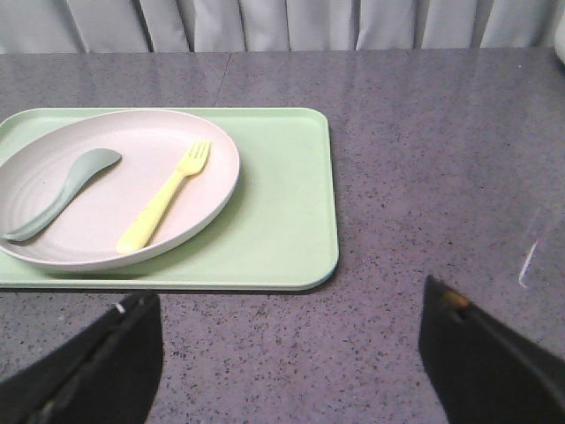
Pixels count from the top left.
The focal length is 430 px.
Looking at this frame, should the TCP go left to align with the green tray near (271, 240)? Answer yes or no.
Yes.

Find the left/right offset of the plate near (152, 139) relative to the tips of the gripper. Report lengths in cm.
Left 14.5 centimeters.

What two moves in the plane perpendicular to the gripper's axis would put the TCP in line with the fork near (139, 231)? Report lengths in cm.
Left 12.4 centimeters and down 8.4 centimeters.

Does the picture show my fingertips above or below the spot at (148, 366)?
Above.

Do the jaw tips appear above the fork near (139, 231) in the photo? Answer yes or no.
No.

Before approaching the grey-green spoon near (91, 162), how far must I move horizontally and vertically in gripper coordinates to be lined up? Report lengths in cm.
Left 18.7 centimeters and down 4.2 centimeters.

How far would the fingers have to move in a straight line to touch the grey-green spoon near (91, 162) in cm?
Roughly 36.5 centimeters.

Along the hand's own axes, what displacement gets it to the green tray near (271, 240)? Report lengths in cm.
Left 1.2 centimeters, down 8.7 centimeters and forward 23.0 centimeters.

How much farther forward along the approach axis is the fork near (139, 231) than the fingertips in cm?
Roughly 24.1 centimeters.

